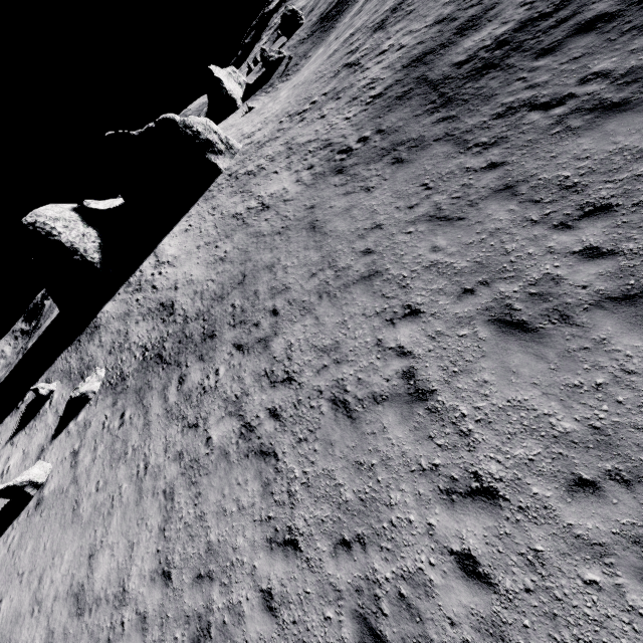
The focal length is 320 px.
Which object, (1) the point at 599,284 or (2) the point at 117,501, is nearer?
(1) the point at 599,284

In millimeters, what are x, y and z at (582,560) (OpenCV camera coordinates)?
(3358, 3073, 4141)

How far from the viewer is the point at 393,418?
6855 millimetres

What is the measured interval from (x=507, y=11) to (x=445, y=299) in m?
13.0

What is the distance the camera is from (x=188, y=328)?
620 inches

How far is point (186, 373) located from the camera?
13.6 meters

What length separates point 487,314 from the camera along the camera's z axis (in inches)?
265

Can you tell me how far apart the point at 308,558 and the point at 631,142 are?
35.0 feet

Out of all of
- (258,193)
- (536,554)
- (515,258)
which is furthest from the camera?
(258,193)

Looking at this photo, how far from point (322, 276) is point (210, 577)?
8.89 metres

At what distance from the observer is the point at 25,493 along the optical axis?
46.5ft

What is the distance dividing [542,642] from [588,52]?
507 inches

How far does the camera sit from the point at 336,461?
7.18 meters

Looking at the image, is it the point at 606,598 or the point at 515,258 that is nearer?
the point at 606,598

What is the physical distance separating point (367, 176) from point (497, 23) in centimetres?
748

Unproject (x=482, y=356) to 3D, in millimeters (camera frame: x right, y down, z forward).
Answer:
(3186, 685, 6352)

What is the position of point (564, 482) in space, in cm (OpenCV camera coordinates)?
(350, 232, 463)

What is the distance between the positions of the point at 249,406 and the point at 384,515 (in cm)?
540

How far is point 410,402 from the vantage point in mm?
6805

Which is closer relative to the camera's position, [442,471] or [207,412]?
[442,471]

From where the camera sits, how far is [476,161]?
9.32 m

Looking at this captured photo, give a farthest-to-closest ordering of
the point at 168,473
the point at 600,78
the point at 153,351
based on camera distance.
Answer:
the point at 153,351 → the point at 168,473 → the point at 600,78

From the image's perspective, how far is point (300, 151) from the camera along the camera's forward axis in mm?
19438
